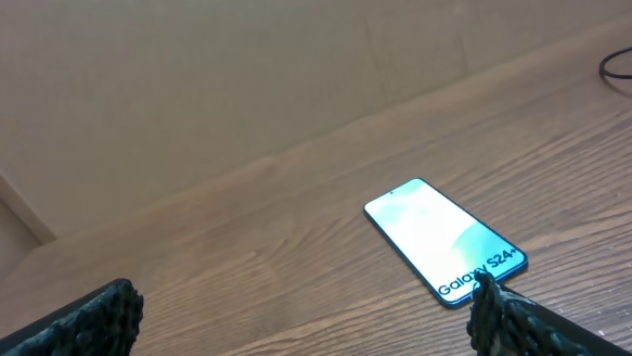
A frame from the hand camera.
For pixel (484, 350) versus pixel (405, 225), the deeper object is pixel (405, 225).
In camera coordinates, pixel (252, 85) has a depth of 584 mm.
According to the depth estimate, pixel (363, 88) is 608 mm from the camera.
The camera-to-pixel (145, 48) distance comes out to 540 mm.
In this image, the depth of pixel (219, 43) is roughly 550 mm.
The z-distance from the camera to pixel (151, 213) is 614 mm.
